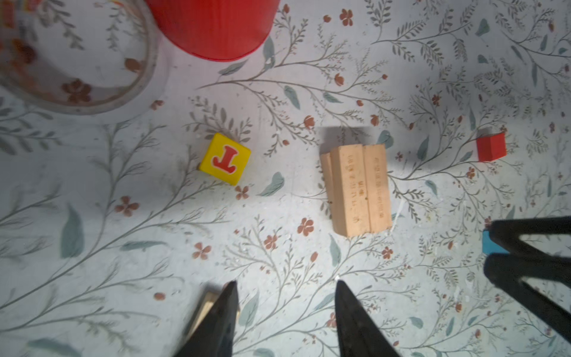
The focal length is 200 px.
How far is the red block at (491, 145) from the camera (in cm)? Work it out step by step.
Real span: about 3.1 cm
Endpoints: (490, 135), (494, 160)
Span in the image = sqrt((494 - 490)^2 + (160 - 135)^2) = 25 px
Depth = focal length * real span / span in the image = 200 * 3.1 / 25 = 24.8 cm
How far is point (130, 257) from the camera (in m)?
0.15
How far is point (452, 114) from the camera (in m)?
0.26
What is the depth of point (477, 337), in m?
0.28
